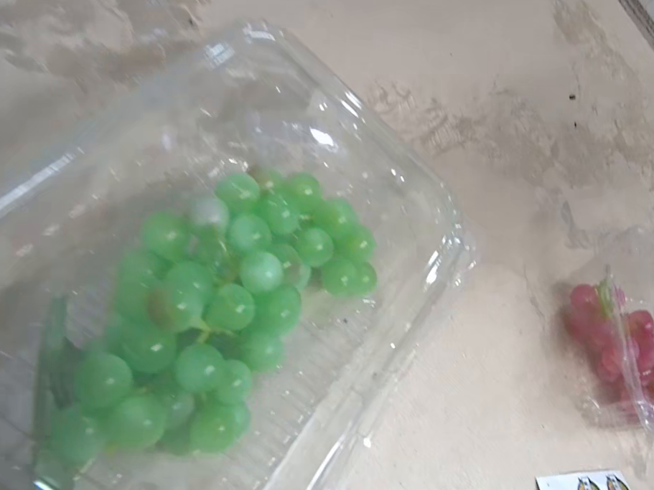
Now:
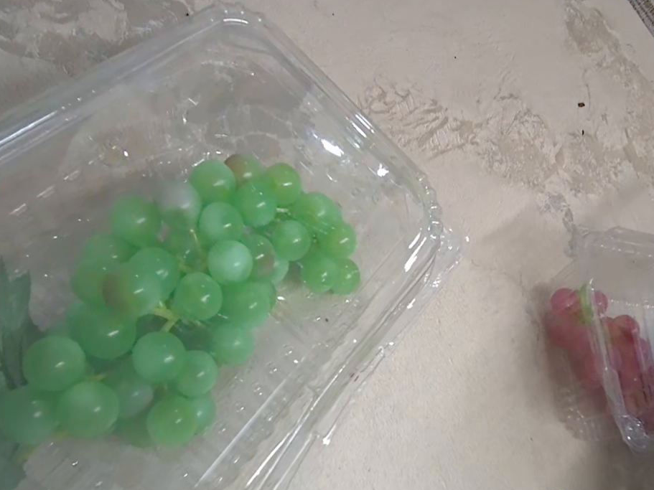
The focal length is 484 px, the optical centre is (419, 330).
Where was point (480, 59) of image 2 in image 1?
[474, 55]
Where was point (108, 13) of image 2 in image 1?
[113, 22]
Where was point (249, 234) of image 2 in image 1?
[274, 243]
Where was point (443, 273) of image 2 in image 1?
[462, 273]
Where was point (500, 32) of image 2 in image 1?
[491, 27]
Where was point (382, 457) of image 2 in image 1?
[406, 452]
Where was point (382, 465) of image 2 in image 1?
[407, 459]
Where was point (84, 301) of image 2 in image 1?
[125, 318]
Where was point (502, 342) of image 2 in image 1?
[511, 335]
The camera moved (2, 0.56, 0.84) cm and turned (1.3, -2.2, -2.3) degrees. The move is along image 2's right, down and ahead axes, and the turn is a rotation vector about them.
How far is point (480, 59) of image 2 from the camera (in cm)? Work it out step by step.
Match in image 1: (474, 55)
Lens distortion: small, but non-square pixels can throw off triangulation
Depth ≈ 40.1 cm
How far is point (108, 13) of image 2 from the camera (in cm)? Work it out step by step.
Match in image 1: (113, 22)
Lens distortion: small, but non-square pixels can throw off triangulation
Depth ≈ 26.7 cm
